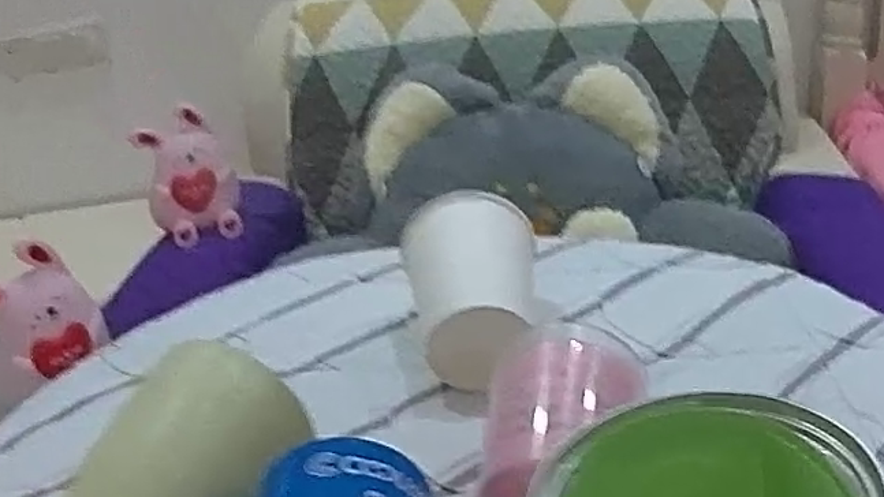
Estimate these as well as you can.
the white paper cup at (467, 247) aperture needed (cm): 6
